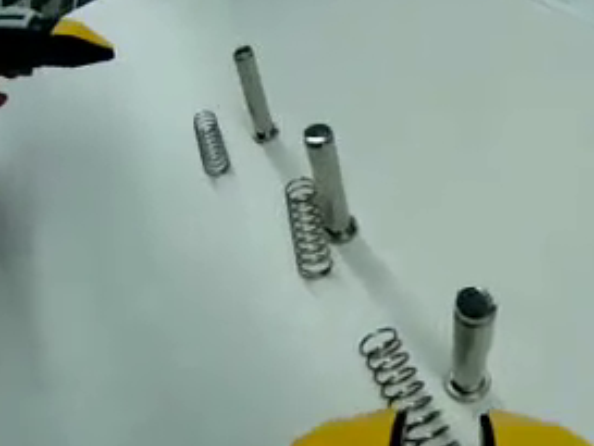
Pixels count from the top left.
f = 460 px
Compute the depth of the point at (549, 444) in camera coordinates. Use inches. Format: JSON
Answer: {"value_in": 3}
i need the depth for the pin at (471, 340)
Use inches. Format: JSON
Answer: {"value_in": 5}
I want the one farther from the camera, the point at (573, 381) or the point at (183, 383). Format: JSON
Answer: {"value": "point at (183, 383)"}
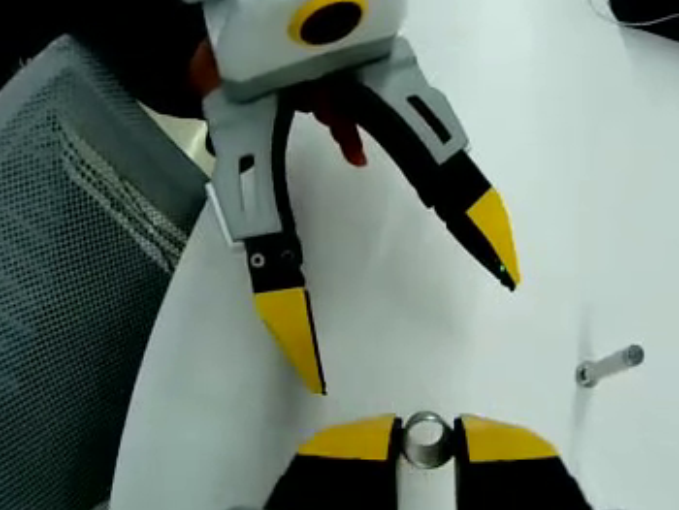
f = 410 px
Compute the depth of the point at (549, 78) in camera coordinates. Use inches. Format: JSON
Answer: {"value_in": 13}
i need the depth for the point at (295, 66)
Use inches. Format: JSON
Answer: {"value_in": 6}
I want the one farther from the camera, the point at (260, 26) or the point at (132, 101). Format: JSON
Answer: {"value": "point at (132, 101)"}
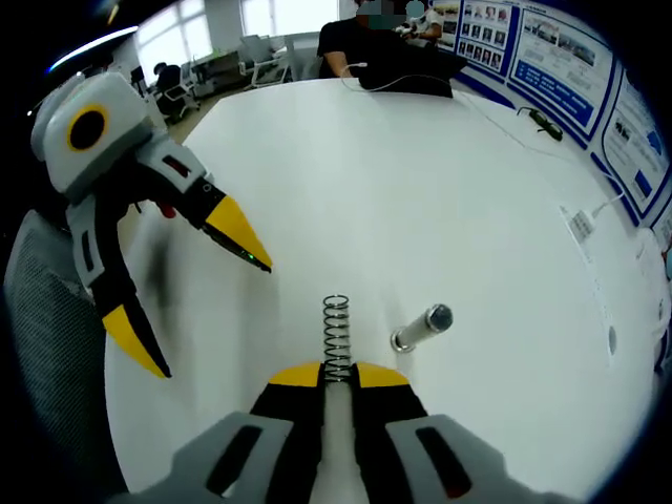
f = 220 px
Compute the depth of the bare metal pin at (422, 327) in camera coordinates. Use inches. Format: JSON
Answer: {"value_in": 3}
i need the depth for the point at (504, 222)
Use inches. Format: JSON
Answer: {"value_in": 7}
I want the one farther from the camera, the point at (274, 230) or the metal spring at (336, 329). Format: JSON
Answer: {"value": "point at (274, 230)"}
